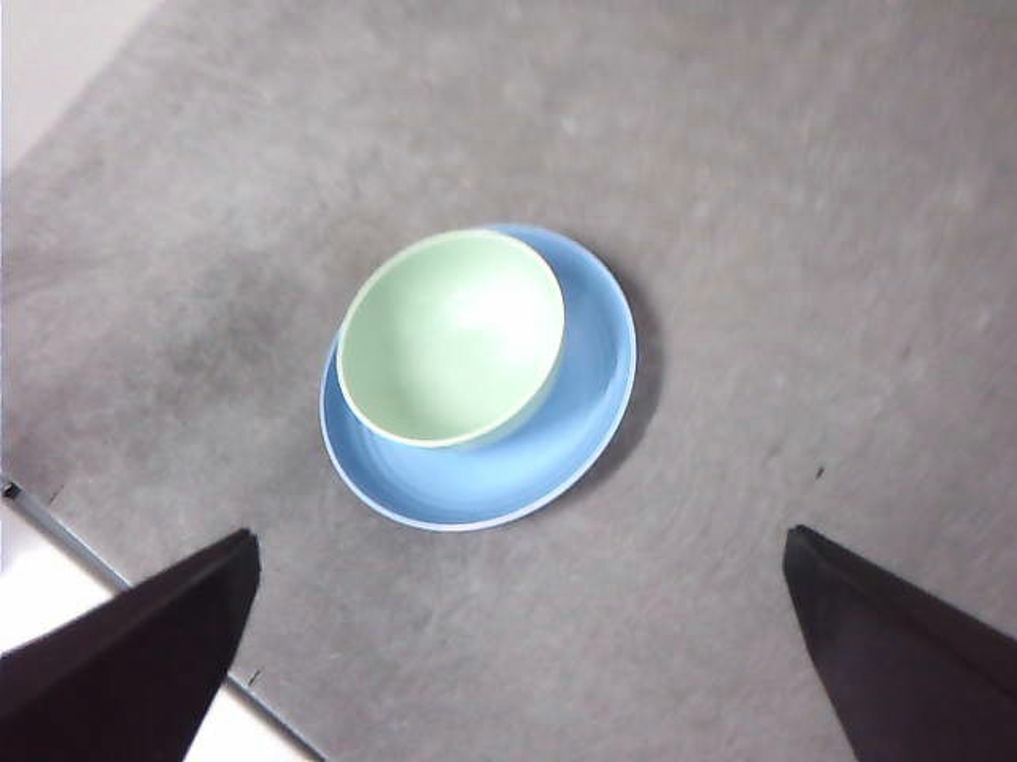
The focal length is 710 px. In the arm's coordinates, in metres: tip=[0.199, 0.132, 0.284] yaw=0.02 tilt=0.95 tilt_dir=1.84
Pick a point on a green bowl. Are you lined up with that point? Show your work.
Green bowl: pixel (453, 337)
Spot straight below the gripper: (699, 711)
Offset right in the image ≈ -0.123 m
Offset up in the image ≈ 0.214 m
Image right, in the arm's axes = (cos(yaw), sin(yaw)) = (cos(0.02), sin(0.02)) = (1.000, 0.020)
Image up, in the arm's axes = (-sin(yaw), cos(yaw)) = (-0.020, 1.000)
Move = offset right × image right + offset up × image up = -0.123 × (1.000, 0.020) + 0.214 × (-0.020, 1.000) = (-0.127, 0.212) m
Target = tip + move = (0.199, 0.132) + (-0.127, 0.212) = (0.072, 0.344) m
Length of the move = √((-0.127)² + 0.212²) = 0.247 m
Lined up (within 0.02 m)? 0.247 ≥ 0.02, so no
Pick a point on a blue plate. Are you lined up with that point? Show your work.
Blue plate: pixel (590, 383)
Spot straight below the gripper: (699, 711)
Offset right in the image ≈ -0.040 m
Offset up in the image ≈ 0.174 m
Image right, in the arm's axes = (cos(yaw), sin(yaw)) = (cos(0.02), sin(0.02)) = (1.000, 0.020)
Image up, in the arm's axes = (-sin(yaw), cos(yaw)) = (-0.020, 1.000)
Move = offset right × image right + offset up × image up = -0.040 × (1.000, 0.020) + 0.174 × (-0.020, 1.000) = (-0.043, 0.173) m
Target = tip + move = (0.199, 0.132) + (-0.043, 0.173) = (0.156, 0.305) m
Length of the move = √((-0.043)² + 0.173²) = 0.178 m
Lined up (within 0.02 m)? 0.178 ≥ 0.02, so no
